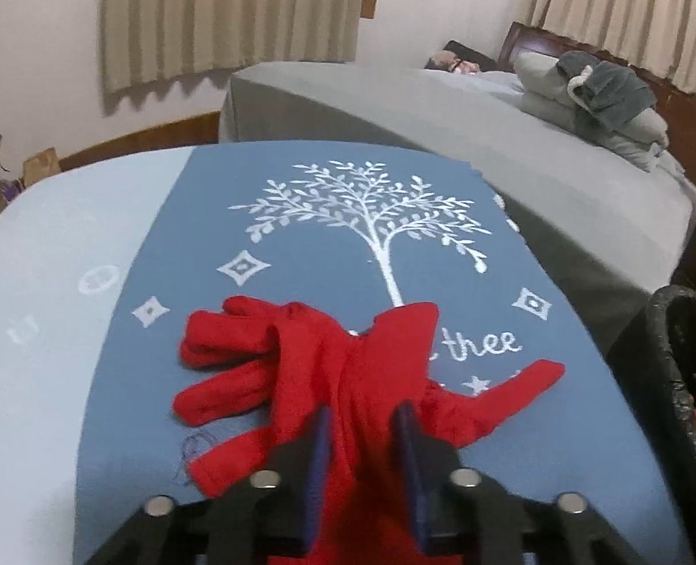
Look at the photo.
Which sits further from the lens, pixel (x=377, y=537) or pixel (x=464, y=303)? pixel (x=464, y=303)
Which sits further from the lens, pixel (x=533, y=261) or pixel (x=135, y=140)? pixel (x=135, y=140)
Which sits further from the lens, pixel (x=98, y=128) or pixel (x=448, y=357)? pixel (x=98, y=128)
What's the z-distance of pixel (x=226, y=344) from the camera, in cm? 14.8
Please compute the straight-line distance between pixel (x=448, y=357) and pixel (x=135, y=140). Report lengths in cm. 206.8
